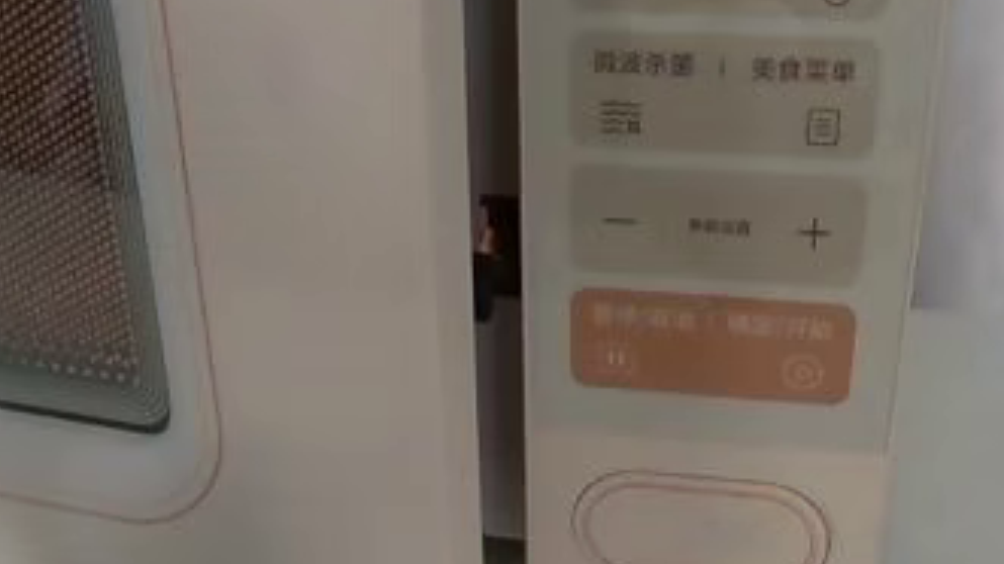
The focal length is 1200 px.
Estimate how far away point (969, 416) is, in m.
0.408
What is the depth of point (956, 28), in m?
0.515
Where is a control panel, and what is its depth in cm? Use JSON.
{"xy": [720, 68], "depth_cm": 22.4}
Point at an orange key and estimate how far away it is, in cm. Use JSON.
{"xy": [720, 350], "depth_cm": 24.8}
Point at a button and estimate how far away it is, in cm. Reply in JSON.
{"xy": [702, 532], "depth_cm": 26.8}
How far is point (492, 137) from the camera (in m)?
0.242
